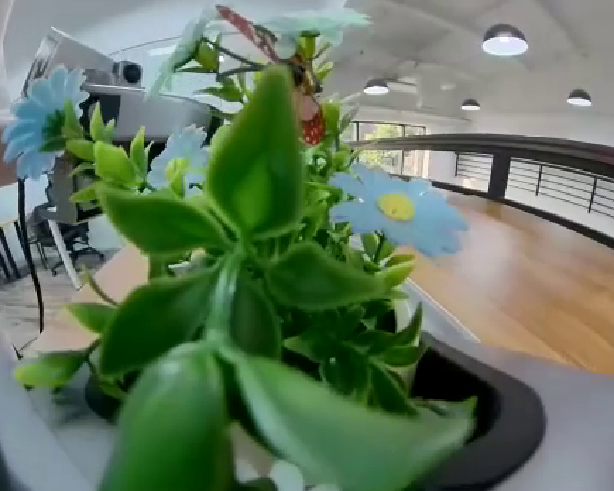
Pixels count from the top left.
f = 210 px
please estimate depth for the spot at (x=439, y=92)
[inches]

159.4in.

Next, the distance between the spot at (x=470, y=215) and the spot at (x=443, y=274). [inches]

12.6in.

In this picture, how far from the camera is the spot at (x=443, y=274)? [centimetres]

24.8cm.

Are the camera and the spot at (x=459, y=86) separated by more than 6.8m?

No.

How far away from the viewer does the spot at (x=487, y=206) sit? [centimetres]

51.4cm.

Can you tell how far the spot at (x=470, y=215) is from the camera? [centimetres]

44.9cm.

